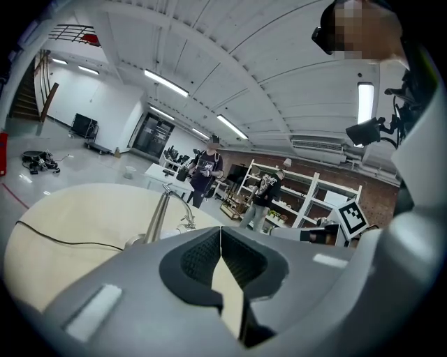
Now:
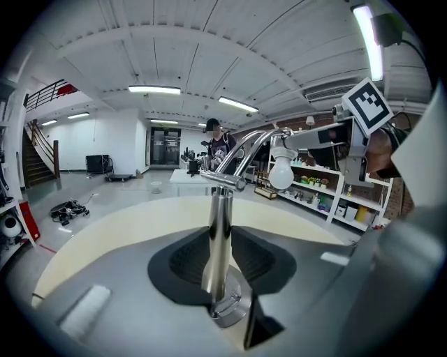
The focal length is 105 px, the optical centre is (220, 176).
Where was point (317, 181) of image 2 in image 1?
[277, 215]
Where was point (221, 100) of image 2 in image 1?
[219, 118]
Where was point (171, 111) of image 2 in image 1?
[173, 106]
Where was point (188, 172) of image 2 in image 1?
[164, 171]
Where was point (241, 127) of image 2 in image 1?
[229, 146]
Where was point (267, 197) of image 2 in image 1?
[229, 216]
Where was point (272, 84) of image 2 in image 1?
[267, 121]
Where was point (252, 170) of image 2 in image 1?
[225, 188]
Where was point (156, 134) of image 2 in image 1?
[149, 120]
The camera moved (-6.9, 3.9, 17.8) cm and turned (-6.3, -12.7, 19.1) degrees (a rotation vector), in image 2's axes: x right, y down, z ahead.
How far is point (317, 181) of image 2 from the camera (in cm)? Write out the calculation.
Match in image 1: (277, 215)
Lens distortion: too large to triangulate
Depth ≈ 200.9 cm
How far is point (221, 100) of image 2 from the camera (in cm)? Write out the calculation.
Match in image 1: (219, 118)
Lens distortion: too large to triangulate
Depth ≈ 243.0 cm
